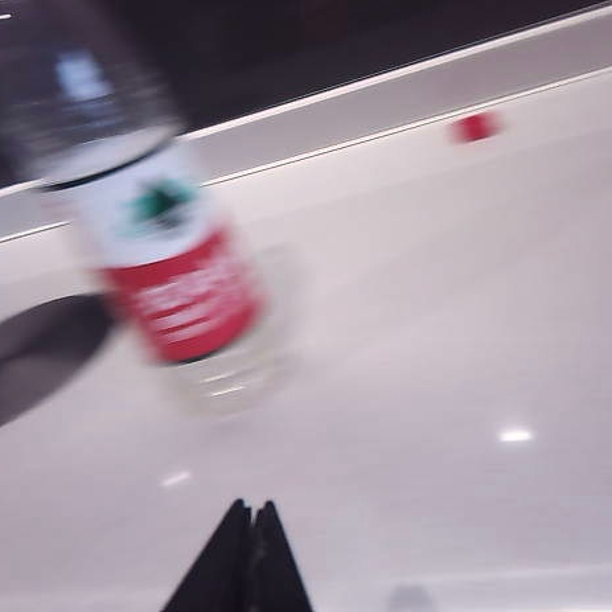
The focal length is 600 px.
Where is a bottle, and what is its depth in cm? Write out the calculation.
Location: (89, 123)
Edge pixels: (62, 218), (176, 138)
Apparent size = sqrt((176 - 62)**2 + (218 - 138)**2) = 139 px
Physical size ~ 5.7 cm
Depth = focal length * physical size / apparent size = 600 * 5.7 / 139 = 24.6 cm
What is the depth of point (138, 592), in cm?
22.0
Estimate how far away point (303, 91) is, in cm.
63.9
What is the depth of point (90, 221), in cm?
23.6
